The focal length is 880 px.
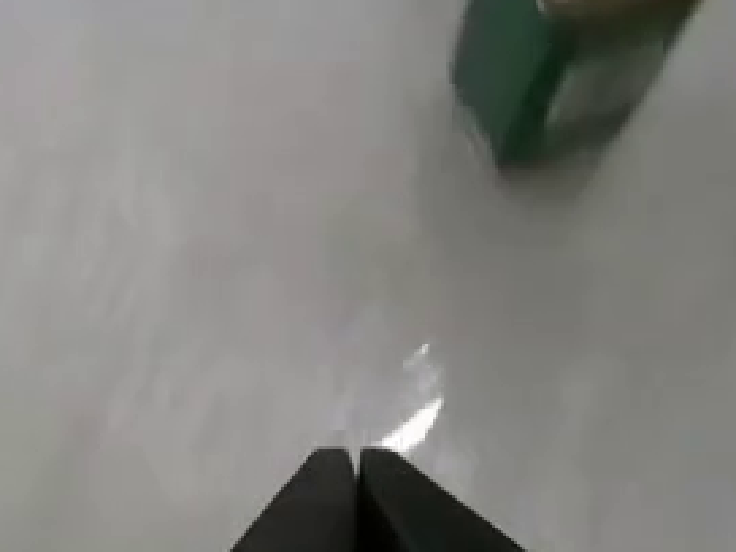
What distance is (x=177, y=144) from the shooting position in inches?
10.71

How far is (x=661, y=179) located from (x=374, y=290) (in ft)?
0.31

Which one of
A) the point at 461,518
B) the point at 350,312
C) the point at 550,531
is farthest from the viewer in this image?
the point at 350,312

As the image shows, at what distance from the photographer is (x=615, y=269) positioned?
26.4 centimetres

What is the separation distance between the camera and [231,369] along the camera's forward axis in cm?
24.3

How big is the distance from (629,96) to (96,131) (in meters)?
0.16

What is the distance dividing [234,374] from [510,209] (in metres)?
0.10

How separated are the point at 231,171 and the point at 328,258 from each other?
42mm

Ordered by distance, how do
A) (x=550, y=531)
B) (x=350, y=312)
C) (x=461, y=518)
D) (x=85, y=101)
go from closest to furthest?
(x=461, y=518), (x=550, y=531), (x=350, y=312), (x=85, y=101)

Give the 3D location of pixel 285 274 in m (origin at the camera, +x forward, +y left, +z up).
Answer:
(0.256, 0.025, 0.000)

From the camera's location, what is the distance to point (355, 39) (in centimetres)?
29.3

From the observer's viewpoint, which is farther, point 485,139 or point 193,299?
point 485,139

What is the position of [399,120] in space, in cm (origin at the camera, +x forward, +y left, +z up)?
(28.1, -0.9, 4.8)

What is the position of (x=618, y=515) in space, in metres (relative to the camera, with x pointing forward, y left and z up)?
(0.234, -0.065, -0.063)

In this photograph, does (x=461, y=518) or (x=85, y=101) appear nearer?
(x=461, y=518)

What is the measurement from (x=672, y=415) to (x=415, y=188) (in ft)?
0.32

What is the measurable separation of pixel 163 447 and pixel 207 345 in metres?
0.03

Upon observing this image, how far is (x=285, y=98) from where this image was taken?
0.28 m

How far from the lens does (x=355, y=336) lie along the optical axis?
25.0 centimetres

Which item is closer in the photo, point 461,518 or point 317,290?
point 461,518

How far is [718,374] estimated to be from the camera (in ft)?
0.83

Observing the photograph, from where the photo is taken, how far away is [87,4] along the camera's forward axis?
0.29m

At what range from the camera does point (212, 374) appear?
0.24m
